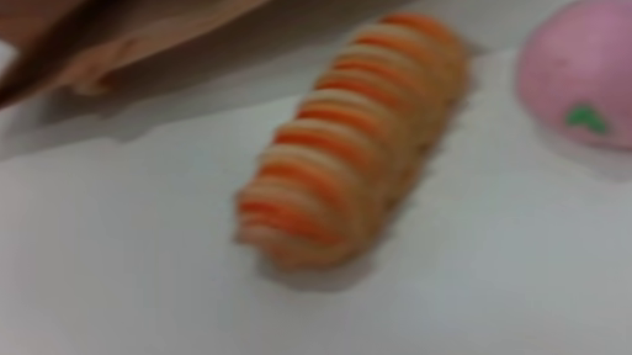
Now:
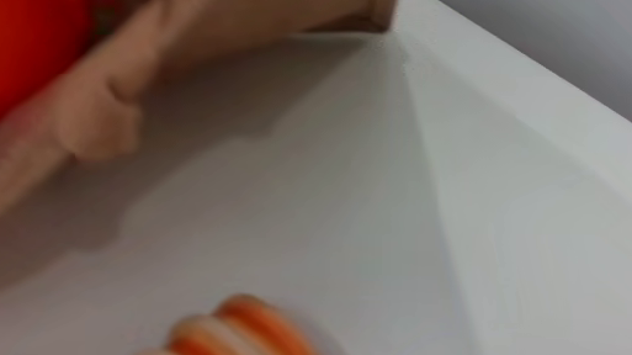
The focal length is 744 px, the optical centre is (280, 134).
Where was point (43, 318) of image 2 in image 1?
[280, 78]
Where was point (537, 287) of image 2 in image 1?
out of view
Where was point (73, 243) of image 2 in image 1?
[283, 40]
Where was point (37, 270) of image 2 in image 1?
[267, 59]
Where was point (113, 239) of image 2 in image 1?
[307, 30]
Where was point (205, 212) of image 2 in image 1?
out of view
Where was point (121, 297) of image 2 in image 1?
[322, 54]
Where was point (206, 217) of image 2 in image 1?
out of view
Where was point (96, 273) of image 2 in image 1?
[303, 48]
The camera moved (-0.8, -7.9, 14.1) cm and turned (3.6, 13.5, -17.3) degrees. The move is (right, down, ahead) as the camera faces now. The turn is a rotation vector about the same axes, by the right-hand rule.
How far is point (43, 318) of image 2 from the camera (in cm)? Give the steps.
Match in image 1: (280, 78)
Lens distortion: small
Without the rotation = (280, 78) rotated by (-3.6, -13.5, 17.3) degrees = (115, 99)
Disparity in y = 99 - 318 = -219 px
Pixels from centre = 99 - 134 = -35 px
Depth = (focal length * move down - pixels from centre * move ahead) / disparity = (744 * (-7.9) - (-35) * 14.1) / (-219) = (-5877.6 - (-493.5)) / (-219) = -5384.1 / (-219) = 24.6 cm
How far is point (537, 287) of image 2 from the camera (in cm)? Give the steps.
Match in image 1: out of view, so can't triangulate
Depth by eye ≈ 25.6 cm
